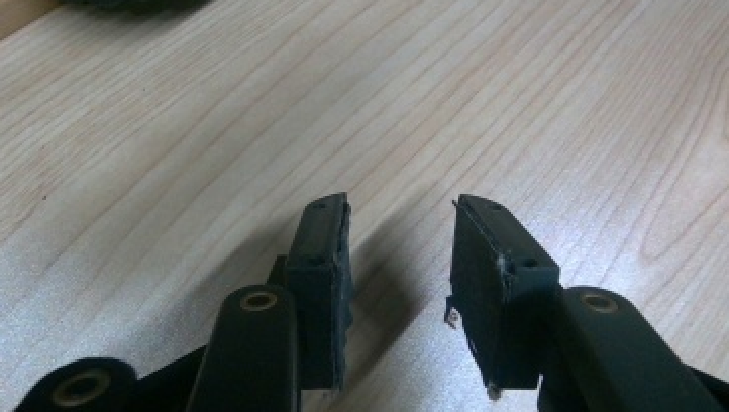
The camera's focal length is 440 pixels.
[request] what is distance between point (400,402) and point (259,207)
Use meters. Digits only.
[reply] 0.064
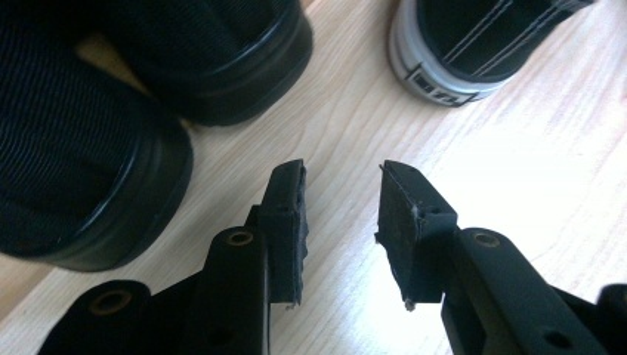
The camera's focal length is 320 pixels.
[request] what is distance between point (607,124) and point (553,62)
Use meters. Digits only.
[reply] 0.046
